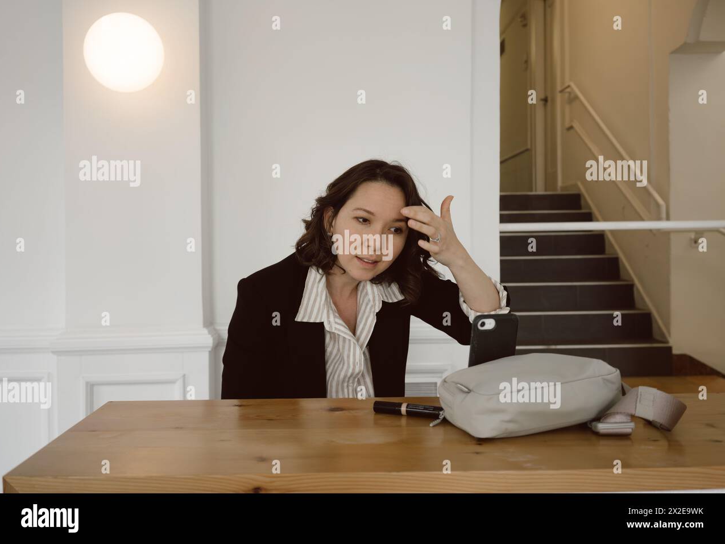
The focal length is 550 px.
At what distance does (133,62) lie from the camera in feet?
6.91

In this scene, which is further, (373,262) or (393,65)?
(393,65)

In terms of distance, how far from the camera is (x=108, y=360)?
2.18m

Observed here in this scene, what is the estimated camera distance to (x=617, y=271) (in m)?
4.86

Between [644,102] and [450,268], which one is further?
[644,102]

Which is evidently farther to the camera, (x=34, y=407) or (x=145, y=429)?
(x=34, y=407)

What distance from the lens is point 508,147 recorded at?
753cm

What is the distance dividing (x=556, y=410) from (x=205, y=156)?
1819 mm

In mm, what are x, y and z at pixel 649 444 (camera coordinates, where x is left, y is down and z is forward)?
(-444, 266, 858)

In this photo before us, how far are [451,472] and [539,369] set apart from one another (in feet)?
0.84

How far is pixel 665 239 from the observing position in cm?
420

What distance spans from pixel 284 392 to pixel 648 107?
13.4ft

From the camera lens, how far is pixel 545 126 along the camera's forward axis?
656cm

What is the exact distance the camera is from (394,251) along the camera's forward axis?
62.6 inches

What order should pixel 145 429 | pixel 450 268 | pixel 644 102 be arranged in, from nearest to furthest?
pixel 145 429 < pixel 450 268 < pixel 644 102

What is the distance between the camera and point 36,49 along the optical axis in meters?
2.29

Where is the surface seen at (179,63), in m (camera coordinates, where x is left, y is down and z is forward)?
(0.72, -0.82, 2.19)

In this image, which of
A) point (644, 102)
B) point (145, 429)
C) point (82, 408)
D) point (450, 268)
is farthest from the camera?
point (644, 102)

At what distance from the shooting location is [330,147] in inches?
91.8

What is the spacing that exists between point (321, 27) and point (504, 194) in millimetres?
3468

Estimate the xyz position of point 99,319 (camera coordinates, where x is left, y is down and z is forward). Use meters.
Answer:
(1.04, 0.19, 2.18)

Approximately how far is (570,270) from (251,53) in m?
3.49

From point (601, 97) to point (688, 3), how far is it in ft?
4.59
